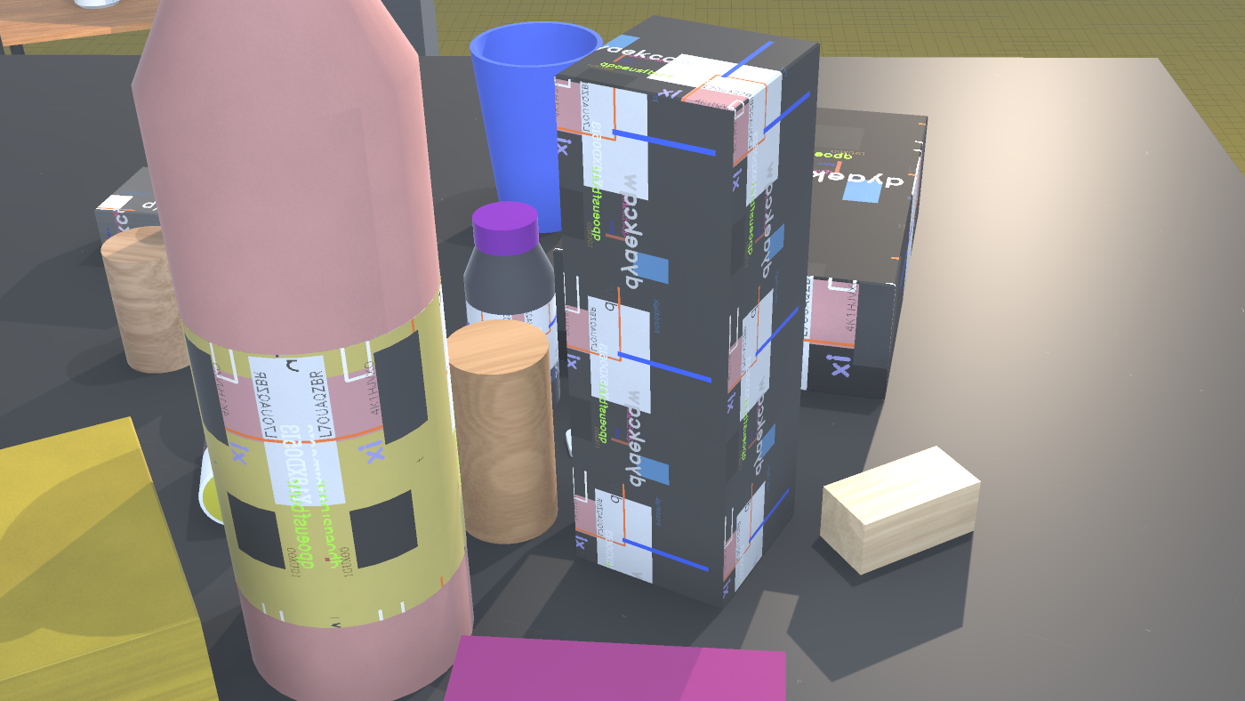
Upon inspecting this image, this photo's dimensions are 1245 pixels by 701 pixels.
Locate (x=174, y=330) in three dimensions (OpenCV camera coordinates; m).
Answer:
(-0.227, -0.010, 0.723)

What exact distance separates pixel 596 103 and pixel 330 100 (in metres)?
0.105

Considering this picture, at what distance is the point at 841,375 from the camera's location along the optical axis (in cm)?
69.5

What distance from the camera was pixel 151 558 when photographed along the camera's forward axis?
1.531 feet

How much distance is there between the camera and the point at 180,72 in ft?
1.352

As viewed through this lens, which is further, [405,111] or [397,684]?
[397,684]

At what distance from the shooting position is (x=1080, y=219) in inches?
33.77

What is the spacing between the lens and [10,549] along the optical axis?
1.548 ft

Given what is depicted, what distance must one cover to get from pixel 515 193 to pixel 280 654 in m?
0.384

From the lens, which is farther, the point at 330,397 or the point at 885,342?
the point at 885,342

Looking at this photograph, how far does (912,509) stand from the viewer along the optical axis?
58.4 centimetres

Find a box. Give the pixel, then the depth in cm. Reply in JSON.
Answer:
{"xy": [686, 295], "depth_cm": 50.5}

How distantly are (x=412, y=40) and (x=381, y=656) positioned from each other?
150.6 cm

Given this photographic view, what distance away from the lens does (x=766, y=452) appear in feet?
1.870

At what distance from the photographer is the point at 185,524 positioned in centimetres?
62.5

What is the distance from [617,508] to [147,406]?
0.885 feet

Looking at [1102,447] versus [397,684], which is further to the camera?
[1102,447]

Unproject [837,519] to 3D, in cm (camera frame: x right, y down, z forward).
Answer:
(8.9, 7.0, 59.3)
